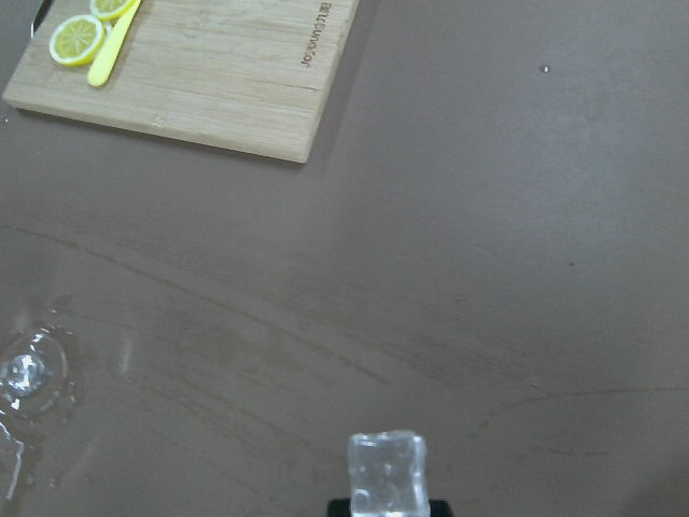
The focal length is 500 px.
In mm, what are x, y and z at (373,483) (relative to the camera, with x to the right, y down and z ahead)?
(8, 69, 152)

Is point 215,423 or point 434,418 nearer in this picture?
point 434,418

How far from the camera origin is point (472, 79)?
43.2 centimetres

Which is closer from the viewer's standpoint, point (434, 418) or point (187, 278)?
point (434, 418)

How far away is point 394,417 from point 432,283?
10.4 cm

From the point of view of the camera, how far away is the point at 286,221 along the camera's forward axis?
422 millimetres

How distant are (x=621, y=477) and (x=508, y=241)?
177 millimetres

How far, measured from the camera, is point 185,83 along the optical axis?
0.463m

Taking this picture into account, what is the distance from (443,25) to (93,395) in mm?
441

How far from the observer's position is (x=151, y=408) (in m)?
0.395

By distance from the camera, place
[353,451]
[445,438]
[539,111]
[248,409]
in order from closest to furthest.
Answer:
[353,451]
[445,438]
[248,409]
[539,111]

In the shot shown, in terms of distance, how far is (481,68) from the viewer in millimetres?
434

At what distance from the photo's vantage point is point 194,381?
15.57 inches

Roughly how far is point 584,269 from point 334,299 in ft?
0.621

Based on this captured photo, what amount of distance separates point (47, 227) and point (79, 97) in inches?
5.10

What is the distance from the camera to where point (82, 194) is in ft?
1.532

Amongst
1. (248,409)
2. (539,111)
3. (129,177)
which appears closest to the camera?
(248,409)

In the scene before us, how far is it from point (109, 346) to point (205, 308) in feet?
0.288

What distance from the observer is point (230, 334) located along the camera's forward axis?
1.318 feet

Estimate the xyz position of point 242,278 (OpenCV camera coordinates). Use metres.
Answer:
(-0.086, 0.018, 0.414)

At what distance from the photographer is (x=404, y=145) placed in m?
0.424

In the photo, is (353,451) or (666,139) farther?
(666,139)

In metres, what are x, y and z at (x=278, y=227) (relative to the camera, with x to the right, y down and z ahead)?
(-0.057, -0.025, 0.422)
